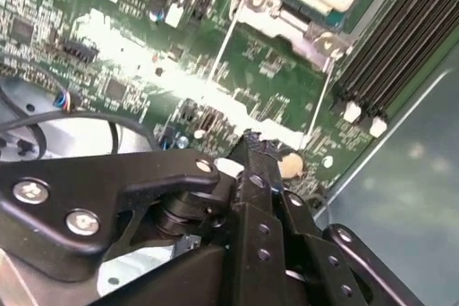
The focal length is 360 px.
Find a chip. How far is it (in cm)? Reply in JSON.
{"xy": [22, 29], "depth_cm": 19.8}
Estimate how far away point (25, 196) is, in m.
0.068
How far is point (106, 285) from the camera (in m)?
0.196
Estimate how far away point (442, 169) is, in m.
0.179
